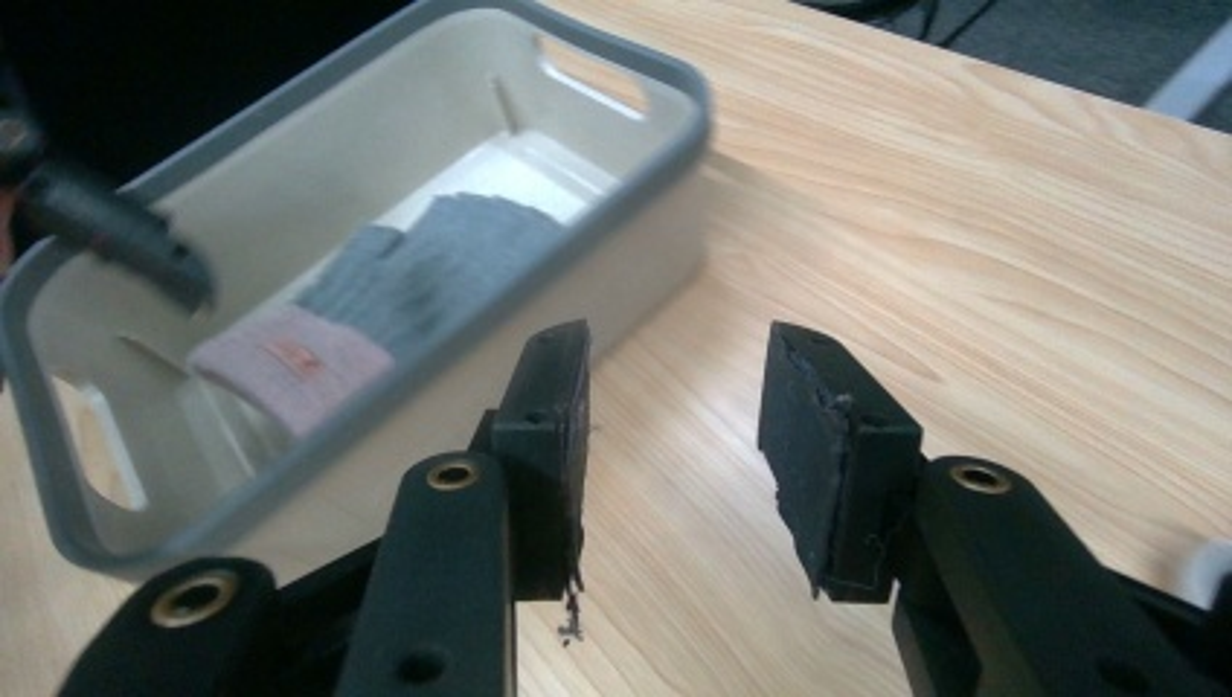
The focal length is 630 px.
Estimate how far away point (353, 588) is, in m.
0.066
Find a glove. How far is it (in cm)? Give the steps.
Pixel: (297, 355)
Edge pixels: (242, 397), (511, 204)
Span in the image = √((511 - 242)² + (397 - 204)²) = 331 px
Physical span ≈ 15.1 cm
Distance from the camera = focal length · physical span / span in the image = 630 · 15.1 / 331 = 28.7 cm
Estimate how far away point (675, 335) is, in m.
0.288
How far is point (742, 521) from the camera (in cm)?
23.7
